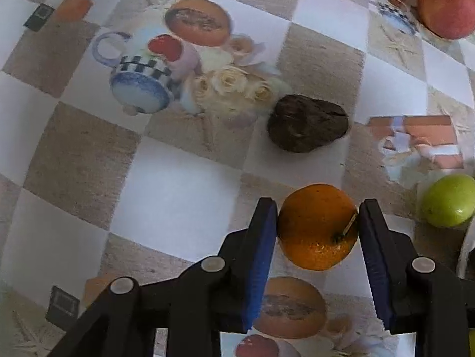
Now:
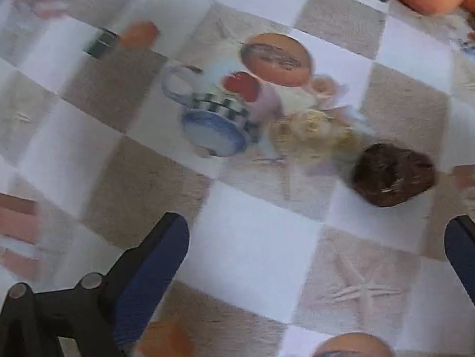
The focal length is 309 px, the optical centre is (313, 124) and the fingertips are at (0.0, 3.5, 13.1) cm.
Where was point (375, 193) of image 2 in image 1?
[289, 140]
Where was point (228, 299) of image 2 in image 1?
[159, 248]
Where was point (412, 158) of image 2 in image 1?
[324, 107]
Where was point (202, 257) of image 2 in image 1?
[132, 209]
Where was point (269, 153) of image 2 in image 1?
[191, 107]
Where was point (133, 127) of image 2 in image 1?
[68, 93]
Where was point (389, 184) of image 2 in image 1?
[300, 130]
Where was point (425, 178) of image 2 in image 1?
[338, 126]
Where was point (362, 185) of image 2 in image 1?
[275, 132]
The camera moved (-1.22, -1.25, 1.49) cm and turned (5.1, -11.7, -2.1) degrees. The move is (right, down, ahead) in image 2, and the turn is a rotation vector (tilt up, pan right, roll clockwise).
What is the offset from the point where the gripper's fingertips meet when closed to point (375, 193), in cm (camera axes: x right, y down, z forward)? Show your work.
Same point in image 1: (289, 140)
Lens distortion: too large to triangulate
Depth ≈ 16.0 cm
Right of the camera ≈ 3.3 cm
Down from the camera ≈ 3.7 cm
Offset = (right, down, depth) - fingertips = (3.3, 3.7, 16.0) - (0.0, 3.5, 13.1) = (3.3, 0.2, 2.9) cm
Between the fingers? no
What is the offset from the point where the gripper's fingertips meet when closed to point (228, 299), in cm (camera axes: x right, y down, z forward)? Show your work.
Same point in image 1: (159, 248)
Lens distortion: too large to triangulate
Depth ≈ 13.9 cm
Right of the camera ≈ -4.5 cm
Down from the camera ≈ 9.2 cm
Offset = (right, down, depth) - fingertips = (-4.5, 9.2, 13.9) - (0.0, 3.5, 13.1) = (-4.5, 5.7, 0.8) cm
Between the fingers? no
